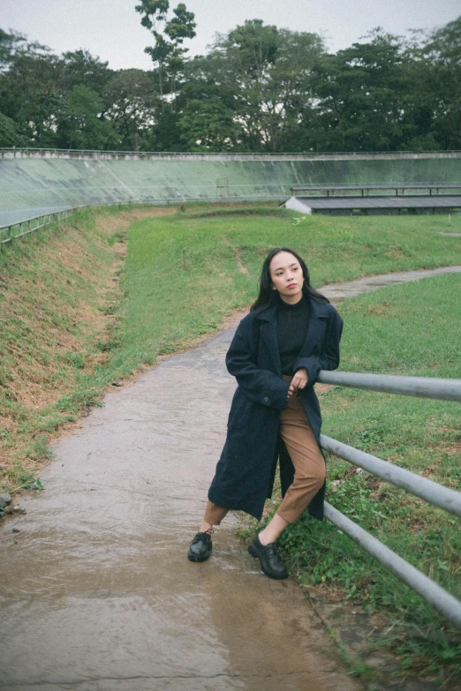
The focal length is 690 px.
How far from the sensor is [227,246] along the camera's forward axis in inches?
866

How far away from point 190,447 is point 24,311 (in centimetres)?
666

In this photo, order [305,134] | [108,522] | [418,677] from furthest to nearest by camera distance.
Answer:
[305,134], [108,522], [418,677]

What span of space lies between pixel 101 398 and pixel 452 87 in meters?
56.5

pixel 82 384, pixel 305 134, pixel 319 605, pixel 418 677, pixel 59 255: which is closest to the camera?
pixel 418 677

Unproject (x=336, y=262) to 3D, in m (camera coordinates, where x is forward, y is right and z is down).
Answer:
(21.25, 3.26, -2.56)

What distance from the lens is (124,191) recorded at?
150 feet

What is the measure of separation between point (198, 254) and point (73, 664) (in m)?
18.3

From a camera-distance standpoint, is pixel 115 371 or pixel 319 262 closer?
pixel 115 371

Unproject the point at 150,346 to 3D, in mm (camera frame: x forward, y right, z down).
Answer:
(10688, -1242, 14)

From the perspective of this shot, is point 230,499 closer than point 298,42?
Yes

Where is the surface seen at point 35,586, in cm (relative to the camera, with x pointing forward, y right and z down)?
(339, -96, 119)

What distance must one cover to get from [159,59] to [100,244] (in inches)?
1748

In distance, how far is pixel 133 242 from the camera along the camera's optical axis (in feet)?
90.0

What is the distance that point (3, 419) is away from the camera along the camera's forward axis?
7.11 metres

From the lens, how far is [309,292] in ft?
11.7

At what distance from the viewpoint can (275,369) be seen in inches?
135

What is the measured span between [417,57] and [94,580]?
62728 mm

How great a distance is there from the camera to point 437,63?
56062 millimetres

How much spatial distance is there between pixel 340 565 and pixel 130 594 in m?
1.01

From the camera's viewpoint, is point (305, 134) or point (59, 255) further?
point (305, 134)

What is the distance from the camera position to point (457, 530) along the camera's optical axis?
3.31 m

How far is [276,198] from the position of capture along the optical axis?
162ft
